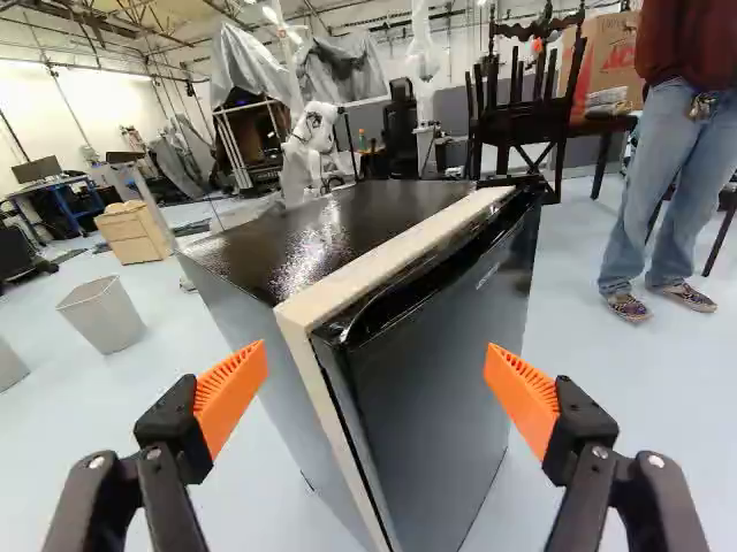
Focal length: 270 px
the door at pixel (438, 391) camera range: 33.1 cm
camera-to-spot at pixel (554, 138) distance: 173.6 cm
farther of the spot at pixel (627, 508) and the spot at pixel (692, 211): the spot at pixel (692, 211)
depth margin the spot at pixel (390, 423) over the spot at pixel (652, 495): 18.4 cm
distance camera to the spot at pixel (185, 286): 215.6 cm
